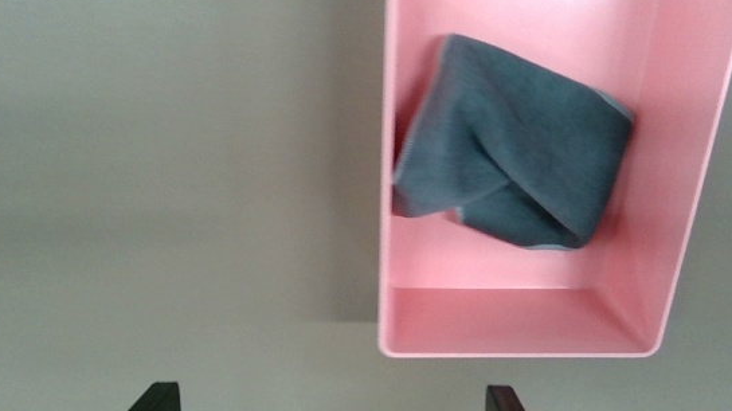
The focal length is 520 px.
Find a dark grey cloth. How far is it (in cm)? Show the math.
Location: (513, 141)
Endpoints: (484, 232), (543, 68)
Span in the image = √((543 − 484)² + (232 − 68)²) = 174 px
Physical span ≈ 15.7 cm
Depth = focal length × physical span ÷ span in the image = 520 × 15.7 ÷ 174 = 46.9 cm
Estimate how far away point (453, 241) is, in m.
0.52
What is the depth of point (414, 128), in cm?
43.2
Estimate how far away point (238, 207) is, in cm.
49.4
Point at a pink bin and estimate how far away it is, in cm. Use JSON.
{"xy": [517, 323], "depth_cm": 47.8}
